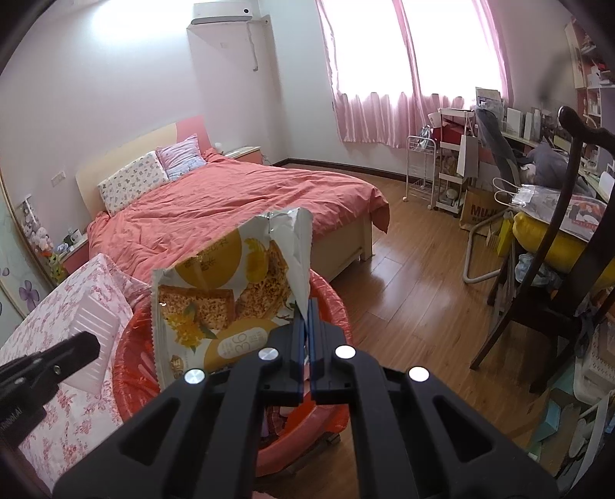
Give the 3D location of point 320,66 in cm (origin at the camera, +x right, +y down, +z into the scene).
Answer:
(16.0, -205.1, 204.4)

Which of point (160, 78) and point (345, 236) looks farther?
point (160, 78)

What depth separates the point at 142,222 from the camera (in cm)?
127.8

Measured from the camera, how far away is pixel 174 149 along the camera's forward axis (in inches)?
76.79

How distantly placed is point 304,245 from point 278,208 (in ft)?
2.821

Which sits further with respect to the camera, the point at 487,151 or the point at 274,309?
the point at 487,151

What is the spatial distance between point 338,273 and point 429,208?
3.473ft

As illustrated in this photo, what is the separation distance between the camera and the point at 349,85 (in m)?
1.960

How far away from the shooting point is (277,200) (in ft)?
3.392

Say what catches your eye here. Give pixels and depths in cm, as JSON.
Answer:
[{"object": "torn snack wrapper", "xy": [227, 292], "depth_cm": 13.5}, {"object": "bed", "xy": [246, 204], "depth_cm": 111.8}]

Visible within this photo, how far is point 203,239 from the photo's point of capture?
86.0cm

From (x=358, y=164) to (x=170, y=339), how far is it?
8.798 feet

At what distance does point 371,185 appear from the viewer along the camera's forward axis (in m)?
1.109

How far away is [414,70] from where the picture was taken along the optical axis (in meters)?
1.382

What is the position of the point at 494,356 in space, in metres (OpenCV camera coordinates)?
(0.825, 0.463, 0.708)

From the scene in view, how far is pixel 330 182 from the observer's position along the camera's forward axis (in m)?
1.118

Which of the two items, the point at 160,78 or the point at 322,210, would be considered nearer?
the point at 322,210

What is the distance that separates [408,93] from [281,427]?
2.321 meters
